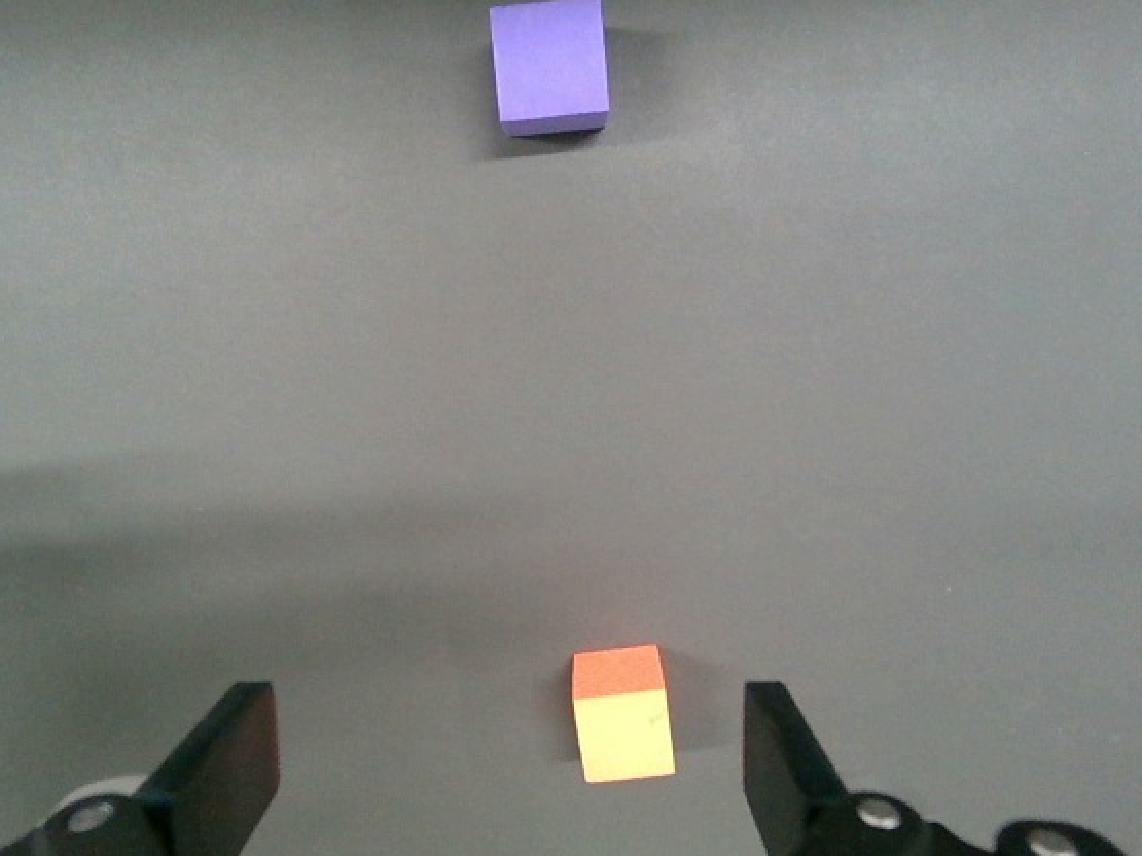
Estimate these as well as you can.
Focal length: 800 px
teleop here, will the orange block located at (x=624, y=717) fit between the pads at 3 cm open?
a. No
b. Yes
a. No
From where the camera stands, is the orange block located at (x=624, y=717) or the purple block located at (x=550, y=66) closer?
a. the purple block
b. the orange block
a. the purple block
